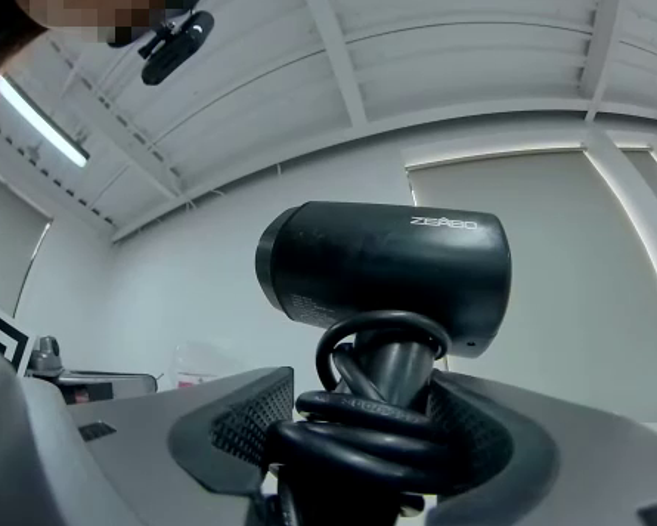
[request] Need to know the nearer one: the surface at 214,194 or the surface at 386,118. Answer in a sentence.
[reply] The surface at 386,118 is the nearer one.
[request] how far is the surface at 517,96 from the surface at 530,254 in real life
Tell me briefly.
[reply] Close to 1.16 m.
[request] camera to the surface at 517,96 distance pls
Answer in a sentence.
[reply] It's roughly 1.01 m from the lens.
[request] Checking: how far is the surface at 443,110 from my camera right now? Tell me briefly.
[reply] Depth: 1.21 m.
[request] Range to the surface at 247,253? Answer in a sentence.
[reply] The camera is 1.55 m from the surface at 247,253.
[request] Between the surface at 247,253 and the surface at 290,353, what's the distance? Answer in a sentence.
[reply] The distance is about 0.79 m.
